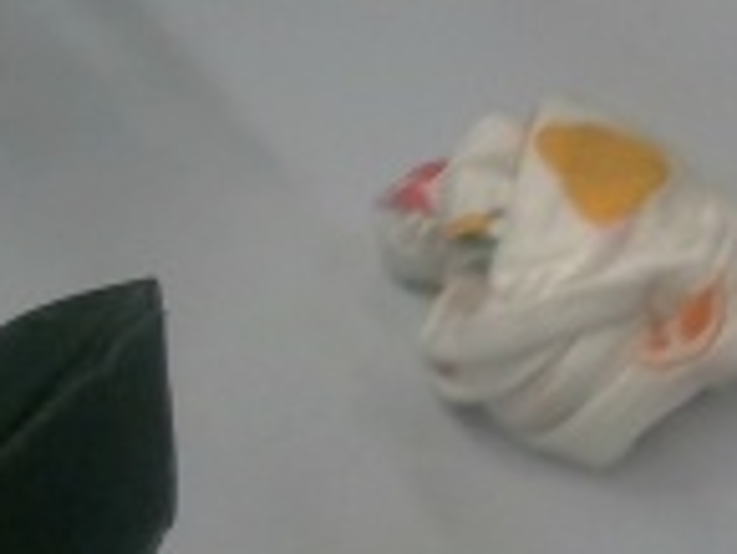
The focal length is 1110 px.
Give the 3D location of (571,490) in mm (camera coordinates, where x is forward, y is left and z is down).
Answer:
(260, -49, 51)

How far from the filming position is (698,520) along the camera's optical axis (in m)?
0.253

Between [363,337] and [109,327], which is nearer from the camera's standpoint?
[109,327]

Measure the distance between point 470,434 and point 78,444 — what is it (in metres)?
0.200

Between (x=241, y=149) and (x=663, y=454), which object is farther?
(x=241, y=149)

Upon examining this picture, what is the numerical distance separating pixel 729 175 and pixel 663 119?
32mm

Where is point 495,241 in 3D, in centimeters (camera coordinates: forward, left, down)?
(24.4, -2.9, -0.8)

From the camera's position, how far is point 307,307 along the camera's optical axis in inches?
11.79

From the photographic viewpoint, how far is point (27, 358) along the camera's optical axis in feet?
0.263

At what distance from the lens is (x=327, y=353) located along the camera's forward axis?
0.946ft

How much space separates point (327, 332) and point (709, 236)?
0.342 ft

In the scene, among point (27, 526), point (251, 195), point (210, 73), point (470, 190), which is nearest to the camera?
point (27, 526)

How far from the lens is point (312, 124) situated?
35.4 cm

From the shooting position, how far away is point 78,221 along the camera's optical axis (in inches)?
12.64

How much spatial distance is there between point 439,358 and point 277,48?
0.168 meters

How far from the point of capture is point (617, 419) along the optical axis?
24.5 centimetres

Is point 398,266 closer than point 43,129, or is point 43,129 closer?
point 398,266

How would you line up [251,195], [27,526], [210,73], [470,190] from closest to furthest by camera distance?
[27,526] < [470,190] < [251,195] < [210,73]

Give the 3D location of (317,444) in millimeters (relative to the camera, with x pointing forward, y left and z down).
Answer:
(268, 11, 40)

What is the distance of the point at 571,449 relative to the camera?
254 millimetres

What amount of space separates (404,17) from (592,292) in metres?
0.195

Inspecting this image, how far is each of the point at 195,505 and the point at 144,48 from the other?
0.596 ft

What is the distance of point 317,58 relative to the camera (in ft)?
1.245
